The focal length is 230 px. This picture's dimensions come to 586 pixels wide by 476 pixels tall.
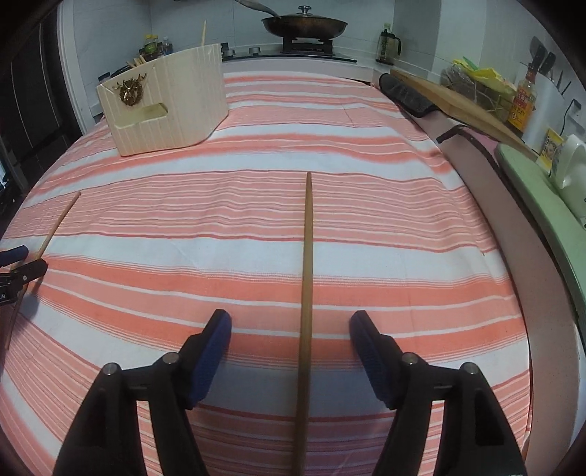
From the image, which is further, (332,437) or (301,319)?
(301,319)

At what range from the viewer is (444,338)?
0.107 m

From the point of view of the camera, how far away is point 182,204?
0.175 meters

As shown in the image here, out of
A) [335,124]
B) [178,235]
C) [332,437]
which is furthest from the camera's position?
[335,124]

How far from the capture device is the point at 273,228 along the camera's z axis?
157 millimetres

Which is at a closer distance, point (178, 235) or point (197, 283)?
point (197, 283)

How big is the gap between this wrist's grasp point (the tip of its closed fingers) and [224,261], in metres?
0.055

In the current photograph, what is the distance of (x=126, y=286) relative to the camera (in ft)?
0.421

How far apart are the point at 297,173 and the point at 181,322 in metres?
0.153

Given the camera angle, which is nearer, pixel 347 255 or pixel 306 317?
pixel 306 317

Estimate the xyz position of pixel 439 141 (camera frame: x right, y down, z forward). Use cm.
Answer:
(17.9, -13.3, 19.9)

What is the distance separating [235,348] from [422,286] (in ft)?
0.397

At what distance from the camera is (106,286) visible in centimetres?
12.7

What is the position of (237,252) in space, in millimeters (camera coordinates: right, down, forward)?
(-34, 0, 146)

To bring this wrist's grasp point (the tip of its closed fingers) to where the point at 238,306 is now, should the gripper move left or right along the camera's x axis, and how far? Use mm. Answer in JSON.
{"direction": "left", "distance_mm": 30}

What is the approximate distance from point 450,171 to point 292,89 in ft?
1.145

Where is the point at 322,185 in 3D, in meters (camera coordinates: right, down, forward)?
(0.028, -0.057, 0.183)

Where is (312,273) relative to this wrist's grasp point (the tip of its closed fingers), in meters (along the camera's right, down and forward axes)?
(0.013, -0.024, 0.007)

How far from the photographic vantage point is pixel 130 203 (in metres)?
0.178

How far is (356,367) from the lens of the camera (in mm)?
104

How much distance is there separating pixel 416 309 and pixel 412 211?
87 mm

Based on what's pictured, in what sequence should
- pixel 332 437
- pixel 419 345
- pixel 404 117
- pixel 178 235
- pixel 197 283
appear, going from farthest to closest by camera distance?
pixel 404 117
pixel 178 235
pixel 197 283
pixel 419 345
pixel 332 437

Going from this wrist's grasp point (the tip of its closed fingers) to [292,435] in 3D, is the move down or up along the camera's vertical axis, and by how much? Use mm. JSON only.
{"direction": "down", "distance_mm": 53}

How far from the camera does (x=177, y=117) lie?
0.200 metres

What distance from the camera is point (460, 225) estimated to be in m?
0.152

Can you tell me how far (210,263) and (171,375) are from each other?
8.6cm
